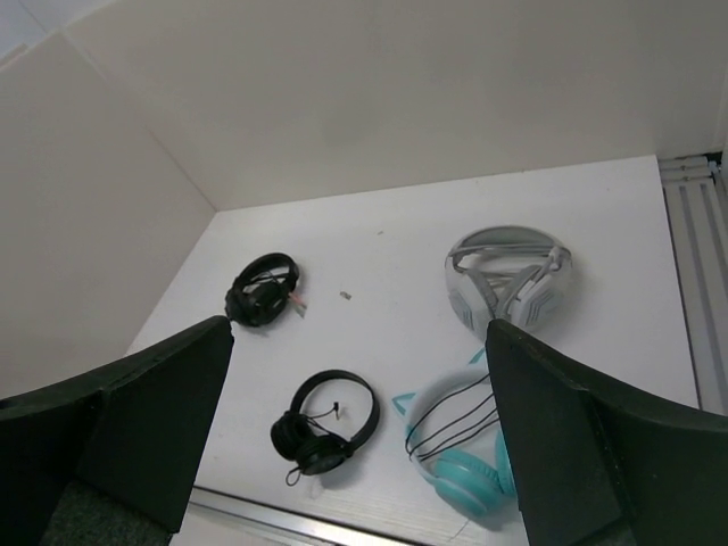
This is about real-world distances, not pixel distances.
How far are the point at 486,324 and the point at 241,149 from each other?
0.737 meters

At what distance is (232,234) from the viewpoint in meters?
1.182

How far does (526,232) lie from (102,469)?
743mm

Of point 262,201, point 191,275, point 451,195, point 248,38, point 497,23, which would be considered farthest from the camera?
point 262,201

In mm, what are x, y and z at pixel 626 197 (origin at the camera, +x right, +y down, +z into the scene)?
(440, -126, 773)

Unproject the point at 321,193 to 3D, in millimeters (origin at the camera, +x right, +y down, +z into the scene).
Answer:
(-132, -190, 1122)

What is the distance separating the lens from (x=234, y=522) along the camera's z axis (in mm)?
663

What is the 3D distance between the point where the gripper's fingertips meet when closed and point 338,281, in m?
0.768

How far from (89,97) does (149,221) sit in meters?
0.301

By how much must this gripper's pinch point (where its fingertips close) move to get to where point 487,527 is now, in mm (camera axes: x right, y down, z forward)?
(143, 293, 386)

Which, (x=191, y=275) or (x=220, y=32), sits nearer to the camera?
(x=220, y=32)

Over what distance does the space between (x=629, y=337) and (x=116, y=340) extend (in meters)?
1.031

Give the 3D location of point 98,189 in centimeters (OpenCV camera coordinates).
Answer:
(-62.1, -18.1, 99.6)

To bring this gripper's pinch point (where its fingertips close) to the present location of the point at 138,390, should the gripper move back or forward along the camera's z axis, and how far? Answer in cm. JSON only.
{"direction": "back", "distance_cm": 5.8}

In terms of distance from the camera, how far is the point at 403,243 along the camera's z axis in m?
0.910

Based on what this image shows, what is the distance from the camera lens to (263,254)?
107.4cm

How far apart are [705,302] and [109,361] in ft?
3.747

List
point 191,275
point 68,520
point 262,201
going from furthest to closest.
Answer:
point 262,201 → point 191,275 → point 68,520

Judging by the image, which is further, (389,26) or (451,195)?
(451,195)

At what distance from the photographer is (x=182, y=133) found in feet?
3.542

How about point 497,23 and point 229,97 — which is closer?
point 497,23

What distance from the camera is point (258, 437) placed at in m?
0.744

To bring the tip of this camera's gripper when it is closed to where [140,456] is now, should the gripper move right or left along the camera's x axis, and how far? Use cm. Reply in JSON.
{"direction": "left", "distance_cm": 4.3}

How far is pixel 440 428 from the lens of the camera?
636 mm

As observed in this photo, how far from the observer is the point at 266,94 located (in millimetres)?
926

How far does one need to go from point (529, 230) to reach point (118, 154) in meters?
0.936

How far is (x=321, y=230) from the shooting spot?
41.24 inches
